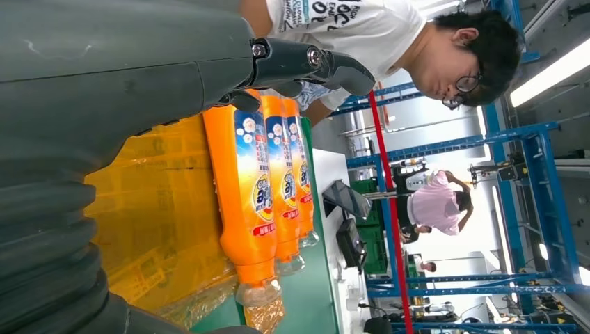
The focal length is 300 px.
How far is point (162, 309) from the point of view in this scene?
315 mm

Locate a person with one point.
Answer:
(389, 42)
